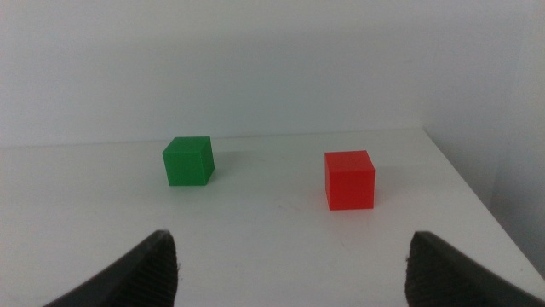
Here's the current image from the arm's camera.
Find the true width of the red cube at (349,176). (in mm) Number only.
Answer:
53
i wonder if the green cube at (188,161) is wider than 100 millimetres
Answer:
No
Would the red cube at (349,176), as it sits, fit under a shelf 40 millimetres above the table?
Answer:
No
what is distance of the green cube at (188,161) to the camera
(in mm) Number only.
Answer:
505
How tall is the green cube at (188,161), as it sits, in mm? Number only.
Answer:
52
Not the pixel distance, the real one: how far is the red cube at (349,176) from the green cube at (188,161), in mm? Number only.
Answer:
211
